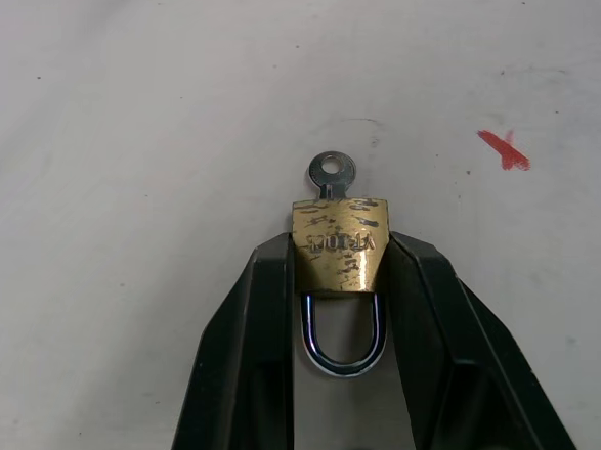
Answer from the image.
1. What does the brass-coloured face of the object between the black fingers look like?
It is scuffed with dark scratches and has lettering stamped into it.
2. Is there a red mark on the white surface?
Yes, there is a red mark on the right side of the surface.
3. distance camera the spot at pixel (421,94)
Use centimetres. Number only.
12.4
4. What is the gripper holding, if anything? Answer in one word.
Padlock
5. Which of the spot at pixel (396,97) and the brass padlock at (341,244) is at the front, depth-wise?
brass padlock at (341,244)
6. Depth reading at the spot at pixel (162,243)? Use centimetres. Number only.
11.0
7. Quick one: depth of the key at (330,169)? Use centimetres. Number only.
11.4
